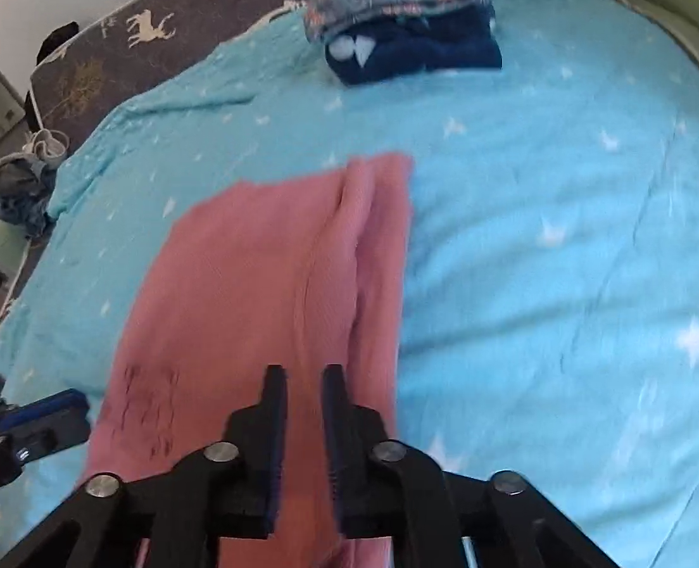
By my estimate, the surface at [232, 462] is 7.1 cm from the camera.
The camera depth at the surface at [256, 330] is 17.3 cm.
The surface at [80, 26] and the surface at [78, 189] sit about 84.1 cm from each other.
The offset in depth of the surface at [80, 26] relative to the surface at [537, 199] is 84.8 cm.
The z-distance from the camera to the surface at [225, 78] is 79.1 cm.
